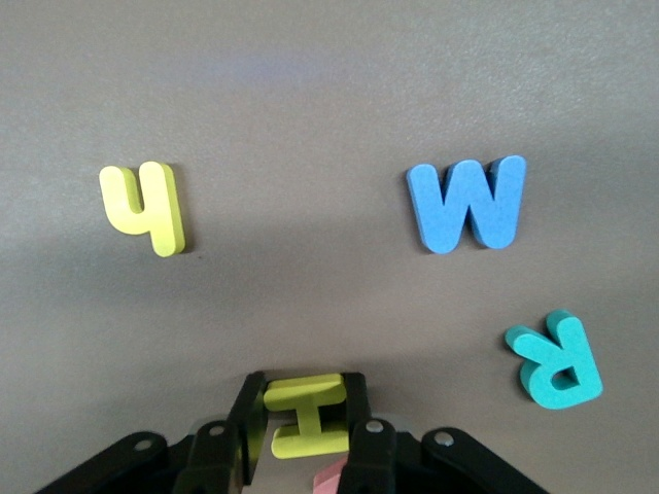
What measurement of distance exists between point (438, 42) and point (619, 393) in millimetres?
149

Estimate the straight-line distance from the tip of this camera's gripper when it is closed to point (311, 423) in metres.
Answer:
0.01

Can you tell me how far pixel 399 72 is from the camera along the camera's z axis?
5.35 inches

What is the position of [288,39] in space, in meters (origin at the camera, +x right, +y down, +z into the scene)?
(-0.015, -0.071, 0.135)

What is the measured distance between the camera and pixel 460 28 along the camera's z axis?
13.3cm

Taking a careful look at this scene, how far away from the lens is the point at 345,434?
0.15 metres

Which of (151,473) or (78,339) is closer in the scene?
(151,473)

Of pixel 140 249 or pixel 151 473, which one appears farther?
pixel 140 249

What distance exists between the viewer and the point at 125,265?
151 mm

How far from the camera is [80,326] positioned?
0.511ft

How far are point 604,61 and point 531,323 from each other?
95 millimetres

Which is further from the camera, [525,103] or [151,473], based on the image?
[525,103]

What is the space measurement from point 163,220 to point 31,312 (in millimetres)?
71

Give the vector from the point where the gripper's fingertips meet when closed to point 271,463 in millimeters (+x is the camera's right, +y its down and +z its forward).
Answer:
(-14, 29, 0)

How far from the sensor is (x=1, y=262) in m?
0.15

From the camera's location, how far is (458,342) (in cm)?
15.2

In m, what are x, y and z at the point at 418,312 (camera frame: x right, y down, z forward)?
(0.033, 0.024, 0.151)

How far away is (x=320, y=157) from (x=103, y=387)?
127 mm

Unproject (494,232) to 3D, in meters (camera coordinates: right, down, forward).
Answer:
(0.056, -0.006, 0.137)

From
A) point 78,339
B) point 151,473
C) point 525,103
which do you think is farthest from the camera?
point 78,339

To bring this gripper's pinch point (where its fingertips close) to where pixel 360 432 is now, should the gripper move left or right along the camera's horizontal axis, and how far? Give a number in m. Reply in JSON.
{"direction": "right", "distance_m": 0.019}

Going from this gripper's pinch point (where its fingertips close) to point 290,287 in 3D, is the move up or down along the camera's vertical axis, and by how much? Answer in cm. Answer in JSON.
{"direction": "up", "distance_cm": 4.5}

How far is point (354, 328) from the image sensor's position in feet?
0.50

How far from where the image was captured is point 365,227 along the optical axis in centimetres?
14.6

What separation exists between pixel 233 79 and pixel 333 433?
0.445ft

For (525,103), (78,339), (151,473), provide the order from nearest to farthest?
(151,473), (525,103), (78,339)

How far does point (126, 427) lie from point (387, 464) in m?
0.12
